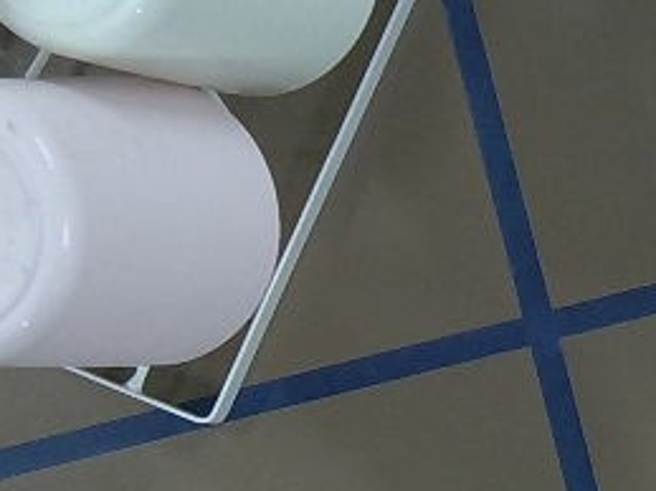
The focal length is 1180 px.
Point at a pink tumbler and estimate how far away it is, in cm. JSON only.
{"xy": [51, 221], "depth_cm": 23.4}
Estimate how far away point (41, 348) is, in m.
0.244
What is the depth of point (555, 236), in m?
0.395
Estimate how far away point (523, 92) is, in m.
0.399
